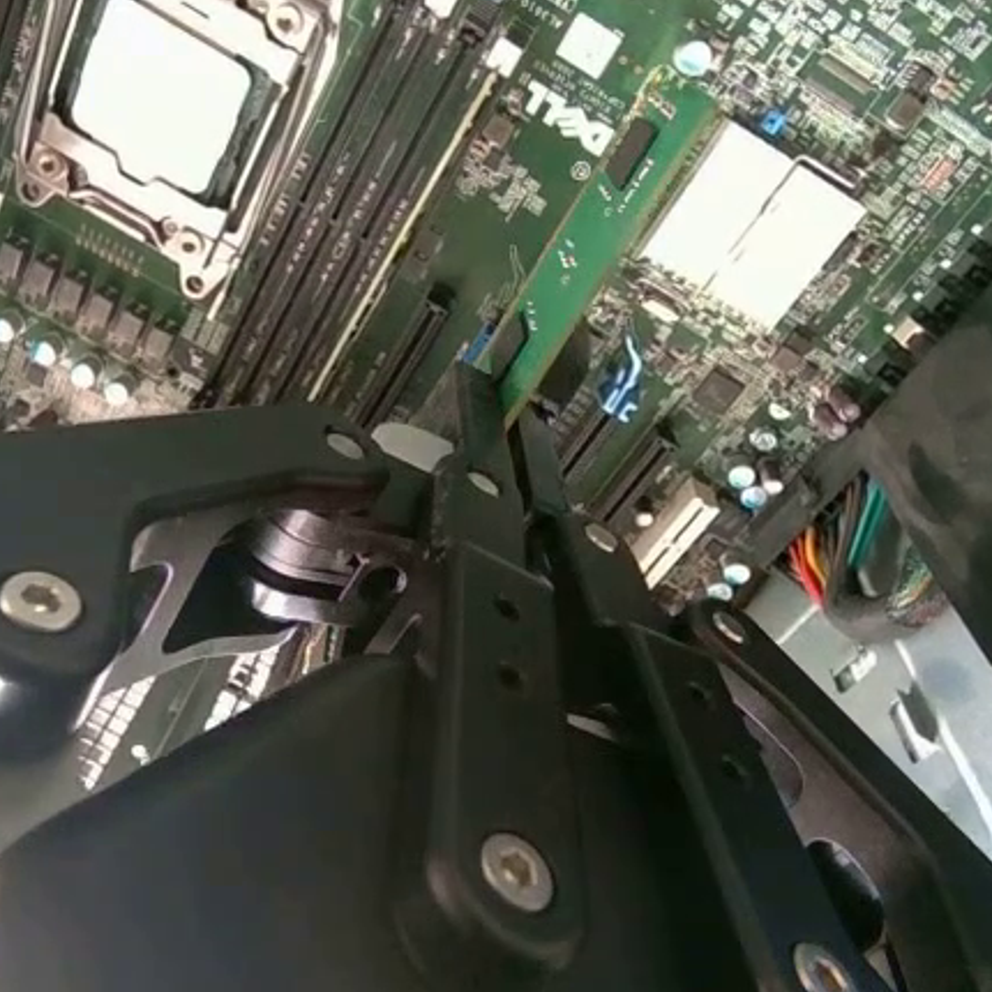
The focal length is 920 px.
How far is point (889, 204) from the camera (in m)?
0.246
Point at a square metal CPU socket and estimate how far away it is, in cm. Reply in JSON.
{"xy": [183, 65], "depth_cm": 24.7}
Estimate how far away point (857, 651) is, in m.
0.249
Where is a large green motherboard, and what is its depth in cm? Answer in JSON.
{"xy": [845, 139], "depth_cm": 24.1}
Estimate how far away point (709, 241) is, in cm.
24.8
